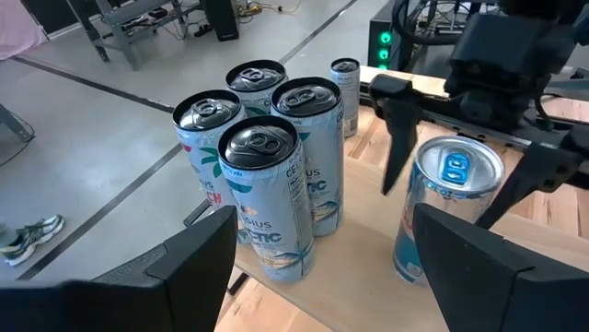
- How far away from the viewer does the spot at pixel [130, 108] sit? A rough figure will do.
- It's about 256 centimeters away.
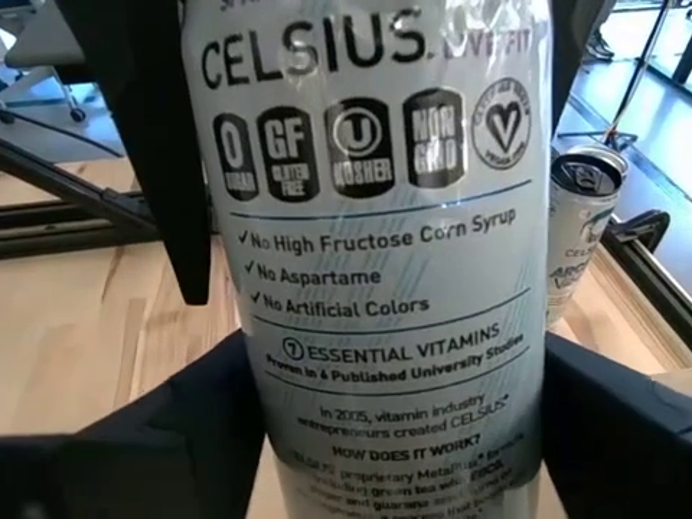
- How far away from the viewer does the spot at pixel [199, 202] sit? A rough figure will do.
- It's about 8 centimeters away.
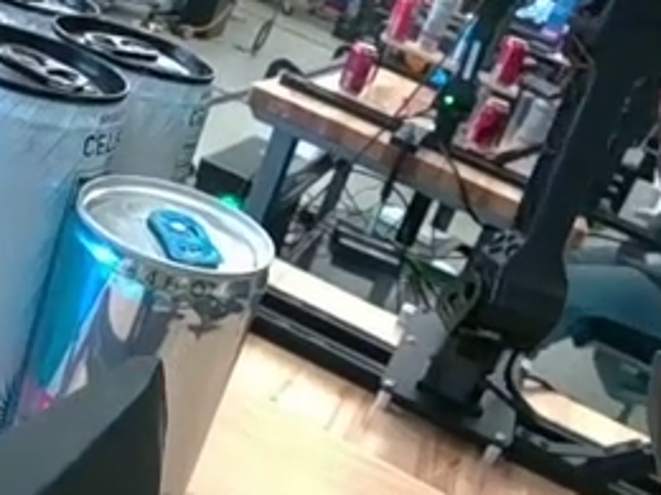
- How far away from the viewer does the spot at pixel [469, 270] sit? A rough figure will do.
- It's about 73 centimeters away.
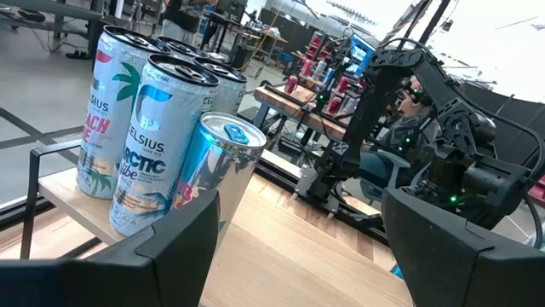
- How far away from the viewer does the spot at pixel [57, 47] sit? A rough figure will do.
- It's about 316 centimeters away.
